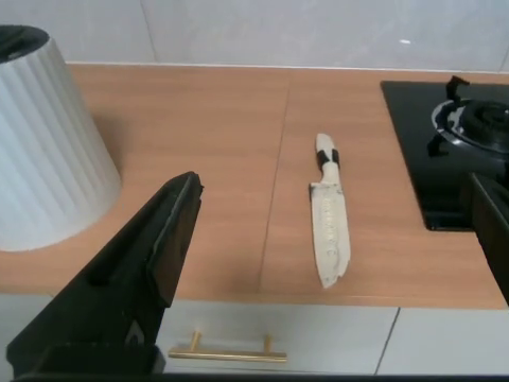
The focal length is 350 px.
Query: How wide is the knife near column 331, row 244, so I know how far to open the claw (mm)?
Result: 39 millimeters or so.
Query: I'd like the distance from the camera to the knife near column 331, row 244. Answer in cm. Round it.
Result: 38 centimeters, roughly.
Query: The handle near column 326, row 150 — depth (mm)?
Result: 495 millimeters or so.
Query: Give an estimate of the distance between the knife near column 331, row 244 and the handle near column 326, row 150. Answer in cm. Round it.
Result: My estimate is 16 centimeters.
